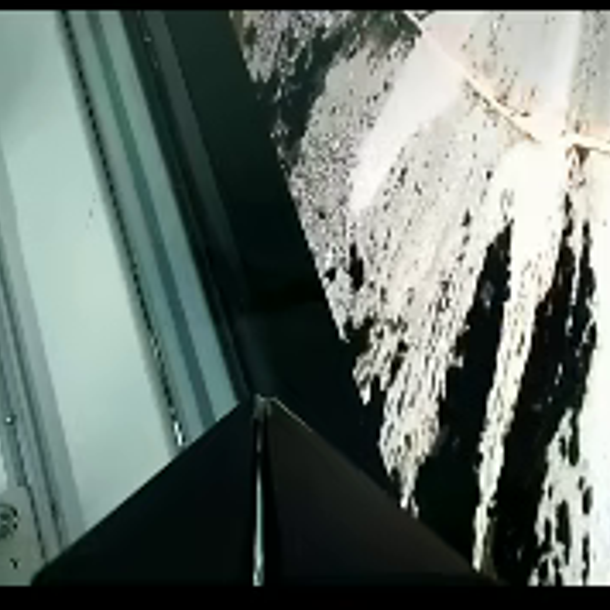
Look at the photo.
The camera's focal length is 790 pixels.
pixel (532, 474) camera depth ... 37.5 cm
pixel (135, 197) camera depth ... 49.2 cm
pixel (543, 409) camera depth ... 38.0 cm
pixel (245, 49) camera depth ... 48.9 cm
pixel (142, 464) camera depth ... 43.7 cm
